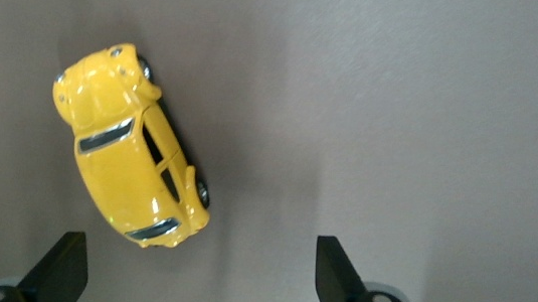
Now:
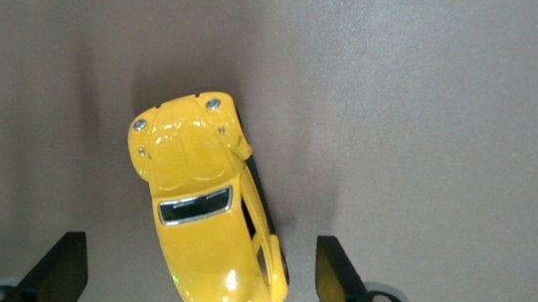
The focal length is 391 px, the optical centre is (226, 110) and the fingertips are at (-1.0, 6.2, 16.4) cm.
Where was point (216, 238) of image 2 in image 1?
[122, 159]
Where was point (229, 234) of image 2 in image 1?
[132, 155]
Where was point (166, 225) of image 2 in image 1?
[82, 155]
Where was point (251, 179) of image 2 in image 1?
[164, 119]
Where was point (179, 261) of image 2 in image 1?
[95, 183]
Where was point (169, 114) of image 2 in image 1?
[82, 65]
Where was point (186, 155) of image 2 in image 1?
[96, 97]
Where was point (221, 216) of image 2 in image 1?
[124, 141]
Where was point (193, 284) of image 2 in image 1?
[109, 201]
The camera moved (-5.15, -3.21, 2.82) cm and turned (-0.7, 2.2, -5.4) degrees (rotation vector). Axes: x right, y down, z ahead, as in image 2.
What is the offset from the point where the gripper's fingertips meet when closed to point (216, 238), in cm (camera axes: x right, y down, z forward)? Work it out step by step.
Match in image 1: (122, 159)
Lens distortion: small
With the camera's turn undone = (122, 159) rotated by (0.7, -2.2, 5.4) degrees = (102, 144)
Shift in x = 102 − 216 = -114 px
Pixels from centre = 102 − 226 = -124 px
Depth = (focal length × move right − pixels from centre × move ahead) ÷ shift = (391 × (-5.15) − (-124) × 2.82) ÷ (-114) = (-2013.65 − (-349.68)) ÷ (-114) = -1663.97 ÷ (-114) = 14.6 cm
Right of the camera = (x − centre x) × depth ÷ focal length = (216 − 226) × 14.6 ÷ 391 = -0.4 cm
Down from the camera = (y − centre y) × depth ÷ focal length = (238 − 110) × 14.6 ÷ 391 = 4.8 cm
Offset = (right, down, depth) − fingertips = (-0.4, 4.8, 14.6) − (-1.0, 6.2, 16.4) = (0.6, -1.4, -1.8) cm
Between the fingers? maybe
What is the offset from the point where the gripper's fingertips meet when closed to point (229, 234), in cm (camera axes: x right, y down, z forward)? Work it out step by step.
Match in image 1: (132, 155)
Lens distortion: small
With the camera's turn undone = (132, 155) rotated by (0.7, -2.2, 5.4) degrees = (112, 141)
Shift in x = 112 − 229 = -117 px
Pixels from centre = 112 − 226 = -114 px
Depth = (focal length × move right − pixels from centre × move ahead) ÷ shift = (391 × (-5.15) − (-114) × 2.82) ÷ (-117) = (-2013.65 − (-321.48)) ÷ (-117) = -1692.17 ÷ (-117) = 14.5 cm
Right of the camera = (x − centre x) × depth ÷ focal length = (229 − 226) × 14.5 ÷ 391 = 0.1 cm
Down from the camera = (y − centre y) × depth ÷ focal length = (234 − 110) × 14.5 ÷ 391 = 4.6 cm
Offset = (right, down, depth) − fingertips = (0.1, 4.6, 14.5) − (-1.0, 6.2, 16.4) = (1.1, -1.6, -1.9) cm
Between the fingers? maybe
